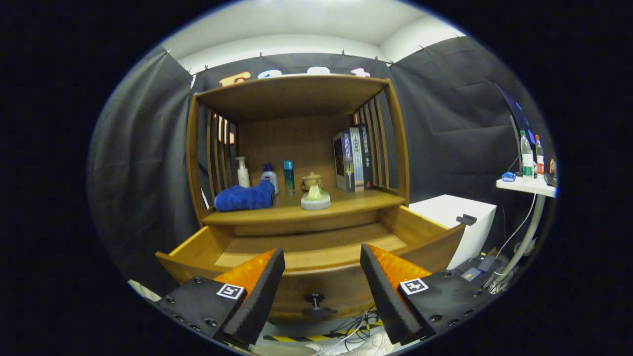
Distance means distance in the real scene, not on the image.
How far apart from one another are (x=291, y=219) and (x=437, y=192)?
1125 mm

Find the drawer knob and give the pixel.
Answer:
(315, 299)

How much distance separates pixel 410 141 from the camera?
1067 mm

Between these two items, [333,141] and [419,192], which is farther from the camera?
[419,192]

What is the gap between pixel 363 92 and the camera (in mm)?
398

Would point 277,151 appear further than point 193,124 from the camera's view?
Yes

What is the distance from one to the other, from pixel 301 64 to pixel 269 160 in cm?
99.4

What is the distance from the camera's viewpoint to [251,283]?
0.253 ft

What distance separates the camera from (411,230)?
1.006 ft

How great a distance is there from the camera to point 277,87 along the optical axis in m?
0.334

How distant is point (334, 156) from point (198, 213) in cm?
53.9

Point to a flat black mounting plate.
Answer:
(198, 301)

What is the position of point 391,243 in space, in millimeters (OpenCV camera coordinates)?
(174, 162, 343)

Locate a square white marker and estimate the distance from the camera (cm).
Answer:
[231, 291], 5.8 cm

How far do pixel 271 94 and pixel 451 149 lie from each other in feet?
3.772

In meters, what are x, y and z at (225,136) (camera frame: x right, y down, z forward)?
(-0.337, -0.198, 0.481)

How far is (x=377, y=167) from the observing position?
49.0 centimetres

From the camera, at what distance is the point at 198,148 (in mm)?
870

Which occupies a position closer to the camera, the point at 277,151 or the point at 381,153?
the point at 381,153

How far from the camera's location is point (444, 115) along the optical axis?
2.688ft
